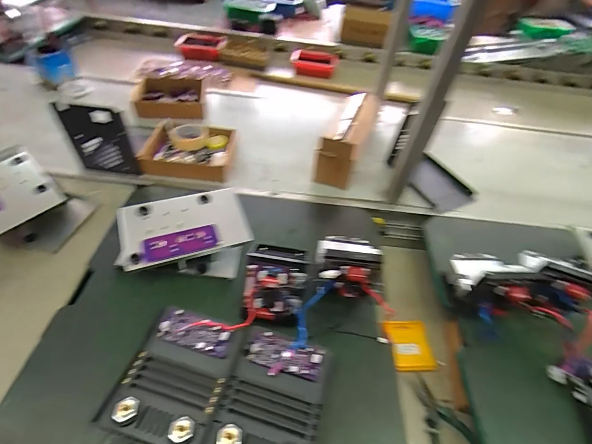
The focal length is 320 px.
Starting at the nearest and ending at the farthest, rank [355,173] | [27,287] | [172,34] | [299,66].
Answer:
1. [27,287]
2. [355,173]
3. [299,66]
4. [172,34]

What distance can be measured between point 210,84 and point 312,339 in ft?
3.466

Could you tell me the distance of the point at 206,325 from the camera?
521mm

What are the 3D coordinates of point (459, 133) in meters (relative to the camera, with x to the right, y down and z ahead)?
(0.564, -0.304, 1.108)

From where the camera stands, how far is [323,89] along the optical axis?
1.480 meters

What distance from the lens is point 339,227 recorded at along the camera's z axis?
0.784m

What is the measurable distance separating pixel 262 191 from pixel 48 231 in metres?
0.484

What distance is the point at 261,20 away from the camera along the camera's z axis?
196.1cm

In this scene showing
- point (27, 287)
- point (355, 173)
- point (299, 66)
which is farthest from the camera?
point (299, 66)

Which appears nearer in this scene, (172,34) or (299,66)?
(299,66)

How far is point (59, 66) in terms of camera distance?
1155 mm

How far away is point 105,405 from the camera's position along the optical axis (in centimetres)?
45.4

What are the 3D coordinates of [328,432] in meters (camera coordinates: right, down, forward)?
(0.047, 0.307, 0.468)

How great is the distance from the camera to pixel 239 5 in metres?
2.142

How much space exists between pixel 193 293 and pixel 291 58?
134.2 cm

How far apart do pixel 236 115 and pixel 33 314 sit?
893 mm

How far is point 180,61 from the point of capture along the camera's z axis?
1584mm

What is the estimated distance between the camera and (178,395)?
0.475 m

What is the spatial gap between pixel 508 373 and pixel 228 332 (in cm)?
49.0

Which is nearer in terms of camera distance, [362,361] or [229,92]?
[362,361]

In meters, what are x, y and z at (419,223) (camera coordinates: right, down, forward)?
(0.323, 0.004, 0.840)

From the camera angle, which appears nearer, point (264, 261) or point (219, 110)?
point (264, 261)

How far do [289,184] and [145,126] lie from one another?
20.22 inches
